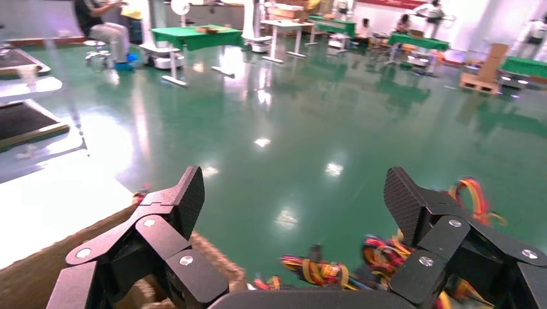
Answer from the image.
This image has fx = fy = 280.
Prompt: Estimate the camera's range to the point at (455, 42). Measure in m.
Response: Roughly 7.082 metres from the viewpoint.

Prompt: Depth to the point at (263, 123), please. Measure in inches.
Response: Looks like 124.4 inches.

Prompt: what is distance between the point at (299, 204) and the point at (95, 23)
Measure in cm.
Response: Somewhere around 408.3 centimetres.

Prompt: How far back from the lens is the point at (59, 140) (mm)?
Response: I'd estimate 1659 millimetres.

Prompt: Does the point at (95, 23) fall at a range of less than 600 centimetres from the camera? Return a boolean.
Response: True

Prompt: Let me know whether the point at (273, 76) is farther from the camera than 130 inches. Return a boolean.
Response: True

